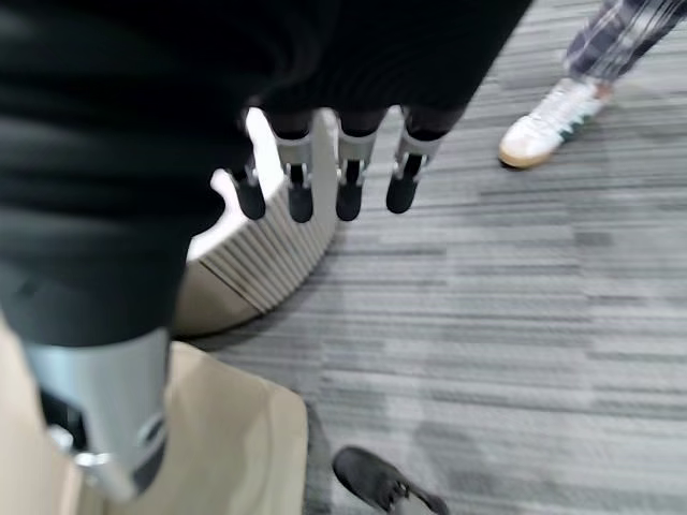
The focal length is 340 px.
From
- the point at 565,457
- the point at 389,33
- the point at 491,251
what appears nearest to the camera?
the point at 389,33

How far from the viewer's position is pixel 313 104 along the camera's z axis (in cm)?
8.2

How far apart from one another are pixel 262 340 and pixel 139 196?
23.64 inches

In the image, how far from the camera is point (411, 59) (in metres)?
0.069

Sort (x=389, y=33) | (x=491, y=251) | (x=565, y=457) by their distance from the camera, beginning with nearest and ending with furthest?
(x=389, y=33)
(x=565, y=457)
(x=491, y=251)

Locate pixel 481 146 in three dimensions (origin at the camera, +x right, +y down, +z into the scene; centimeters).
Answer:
(32.0, -26.5, 70.7)

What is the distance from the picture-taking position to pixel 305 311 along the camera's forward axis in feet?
2.086

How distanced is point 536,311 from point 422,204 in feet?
0.922

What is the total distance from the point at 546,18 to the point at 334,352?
0.930 m

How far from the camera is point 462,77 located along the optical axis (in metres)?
0.073

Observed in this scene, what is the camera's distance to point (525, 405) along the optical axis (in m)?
0.506

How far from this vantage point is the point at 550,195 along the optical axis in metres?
0.627

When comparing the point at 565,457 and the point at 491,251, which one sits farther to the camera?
the point at 491,251

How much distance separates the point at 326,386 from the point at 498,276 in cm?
35.2

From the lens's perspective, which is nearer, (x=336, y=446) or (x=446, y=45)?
(x=446, y=45)

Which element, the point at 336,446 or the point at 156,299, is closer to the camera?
the point at 156,299

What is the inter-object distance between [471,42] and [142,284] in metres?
0.078

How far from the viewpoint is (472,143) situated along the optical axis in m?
0.716

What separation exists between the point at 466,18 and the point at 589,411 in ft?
1.970

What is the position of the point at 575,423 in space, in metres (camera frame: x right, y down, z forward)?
(0.353, 0.213, 0.483)

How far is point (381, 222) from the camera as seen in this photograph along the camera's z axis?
26.94 inches

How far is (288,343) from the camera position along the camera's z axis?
0.618 metres

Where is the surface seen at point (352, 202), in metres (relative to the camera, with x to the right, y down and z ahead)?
(0.014, -0.040, 0.187)
